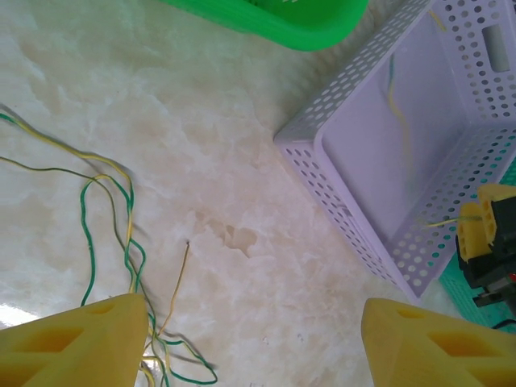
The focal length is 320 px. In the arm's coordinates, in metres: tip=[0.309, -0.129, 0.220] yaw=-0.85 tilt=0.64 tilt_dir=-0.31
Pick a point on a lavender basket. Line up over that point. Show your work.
Lavender basket: at (387, 145)
Where the gripper would land: (124, 206)
Offset right in the picture ≈ 0.326 m
Offset up in the picture ≈ 0.056 m
Picture right, in the arm's axes = (cos(yaw), sin(yaw)) = (cos(-0.85), sin(-0.85)) = (0.660, -0.751)
Picture up, in the arm's axes = (-sin(yaw), cos(yaw)) = (0.751, 0.660)
Move = offset right × picture right + offset up × picture up = 0.326 × (0.660, -0.751) + 0.056 × (0.751, 0.660) = (0.257, -0.208) m
Goal = tip + move = (0.309, -0.129) + (0.257, -0.208) = (0.566, -0.337) m
Length of the move = √(0.257² + (-0.208)²) = 0.331 m
Already lined up (within 0.02 m)? 0.331 ≥ 0.02, so no
